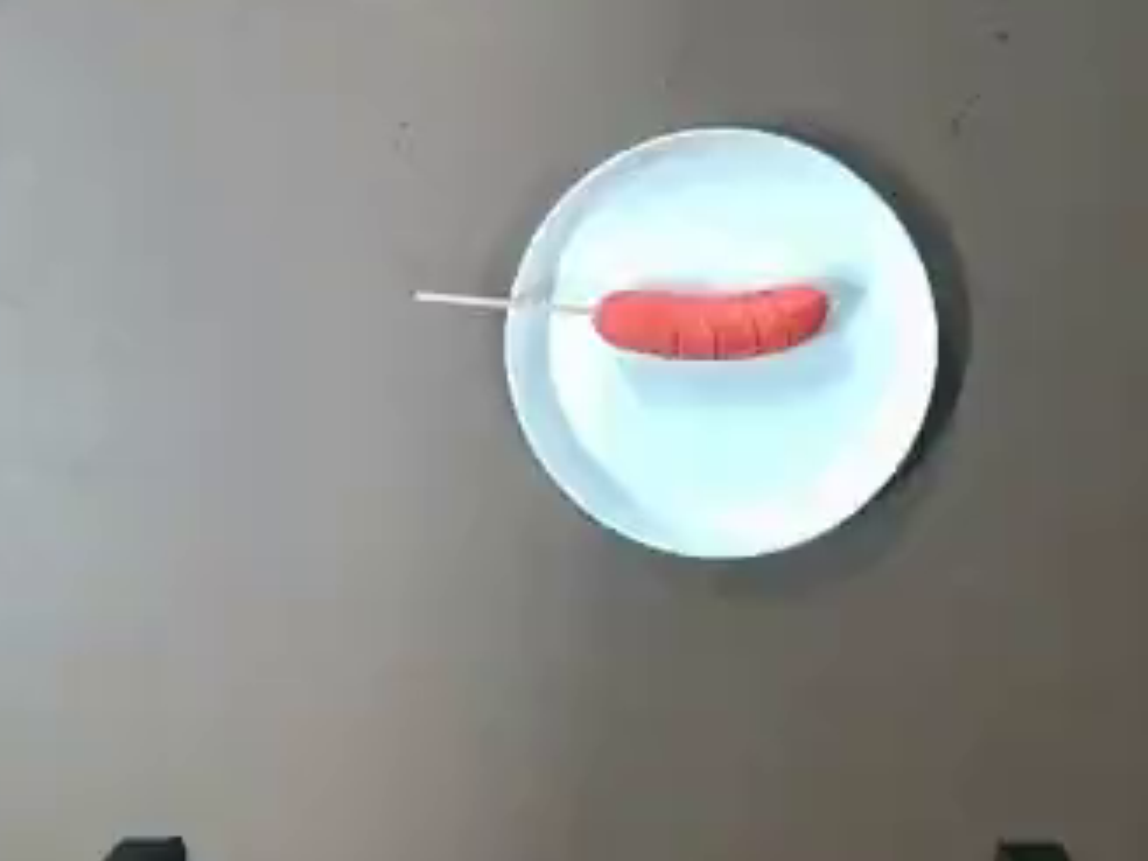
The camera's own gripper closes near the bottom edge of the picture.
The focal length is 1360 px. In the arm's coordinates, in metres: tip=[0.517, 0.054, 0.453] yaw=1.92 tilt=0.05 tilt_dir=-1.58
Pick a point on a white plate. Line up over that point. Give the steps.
White plate: pixel (698, 460)
Where the gripper would land: (704, 403)
Offset right in the picture ≈ -0.003 m
Offset up in the picture ≈ -0.026 m
Picture right, in the arm's axes = (cos(yaw), sin(yaw)) = (cos(1.92), sin(1.92)) = (-0.342, 0.940)
Picture up, in the arm's axes = (-sin(yaw), cos(yaw)) = (-0.940, -0.342)
Move = offset right · picture right + offset up · picture up = -0.003 · (-0.342, 0.940) + (-0.026) · (-0.940, -0.342) = (0.025, 0.006) m
Goal = tip + move = (0.517, 0.054) + (0.025, 0.006) = (0.542, 0.060) m
Length of the move = √(0.025² + 0.006²) = 0.026 m
Already lined up (within 0.02 m)? 0.026 ≥ 0.02, so no
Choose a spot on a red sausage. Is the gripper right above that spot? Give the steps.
Red sausage: pixel (659, 323)
Where the gripper would land: (704, 403)
Offset right in the picture ≈ -0.017 m
Offset up in the picture ≈ 0.037 m
Picture right, in the arm's axes = (cos(yaw), sin(yaw)) = (cos(1.92), sin(1.92)) = (-0.342, 0.940)
Picture up, in the arm's axes = (-sin(yaw), cos(yaw)) = (-0.940, -0.342)
Move = offset right · picture right + offset up · picture up = -0.017 · (-0.342, 0.940) + 0.037 · (-0.940, -0.342) = (-0.029, -0.029) m
Goal = tip + move = (0.517, 0.054) + (-0.029, -0.029) = (0.488, 0.025) m
Length of the move = √((-0.029)² + (-0.029)²) = 0.041 m
Lined up (within 0.02 m)? 0.041 ≥ 0.02, so no
